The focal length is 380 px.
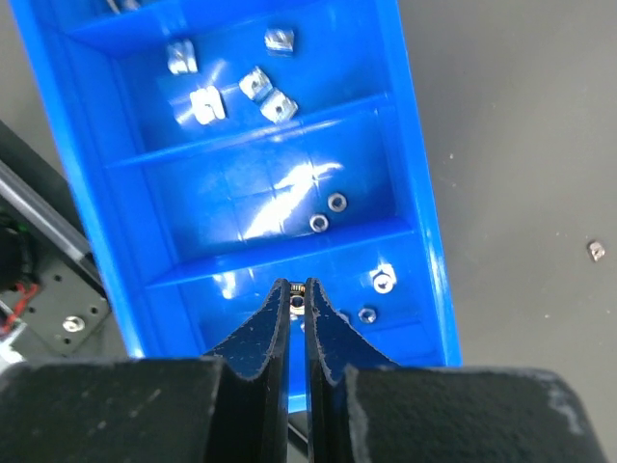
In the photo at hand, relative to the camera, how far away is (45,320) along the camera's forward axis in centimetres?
32.1

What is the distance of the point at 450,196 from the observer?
28.3 cm

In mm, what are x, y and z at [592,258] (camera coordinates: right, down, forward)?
(215, 18, 282)

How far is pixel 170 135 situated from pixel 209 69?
5.7cm

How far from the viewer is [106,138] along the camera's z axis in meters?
0.245

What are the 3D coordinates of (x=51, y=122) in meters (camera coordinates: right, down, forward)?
(-0.146, -0.064, 0.213)

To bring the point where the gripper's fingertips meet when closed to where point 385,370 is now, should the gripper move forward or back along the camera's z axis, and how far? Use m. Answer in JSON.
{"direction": "back", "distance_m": 0.116}

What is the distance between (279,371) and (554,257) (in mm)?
295

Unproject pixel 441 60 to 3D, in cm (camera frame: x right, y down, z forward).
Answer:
(9.4, -12.3, 26.5)

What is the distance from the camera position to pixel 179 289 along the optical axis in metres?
0.297

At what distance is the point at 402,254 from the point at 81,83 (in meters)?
0.245

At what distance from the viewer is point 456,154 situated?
0.909ft

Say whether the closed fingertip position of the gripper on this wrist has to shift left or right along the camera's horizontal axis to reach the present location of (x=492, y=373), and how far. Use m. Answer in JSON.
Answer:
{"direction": "right", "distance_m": 0.020}

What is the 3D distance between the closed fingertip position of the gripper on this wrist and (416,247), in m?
0.112

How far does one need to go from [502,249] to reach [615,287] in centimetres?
9.2

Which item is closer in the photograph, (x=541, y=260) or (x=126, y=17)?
(x=126, y=17)

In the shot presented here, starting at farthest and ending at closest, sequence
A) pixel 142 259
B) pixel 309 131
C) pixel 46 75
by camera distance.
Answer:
pixel 309 131 > pixel 142 259 > pixel 46 75

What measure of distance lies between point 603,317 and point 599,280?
0.032 m

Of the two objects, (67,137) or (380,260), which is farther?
(380,260)

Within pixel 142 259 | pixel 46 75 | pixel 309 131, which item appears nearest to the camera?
pixel 46 75

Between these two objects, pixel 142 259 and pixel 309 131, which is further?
pixel 309 131

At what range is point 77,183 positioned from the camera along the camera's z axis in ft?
0.716

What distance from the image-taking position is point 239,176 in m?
0.289

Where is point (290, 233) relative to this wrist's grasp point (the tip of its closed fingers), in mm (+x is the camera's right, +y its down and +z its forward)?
(-10, -21, 146)

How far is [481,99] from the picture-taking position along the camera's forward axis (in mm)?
268

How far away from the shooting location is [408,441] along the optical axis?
0.030 metres

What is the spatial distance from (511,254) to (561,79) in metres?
0.128
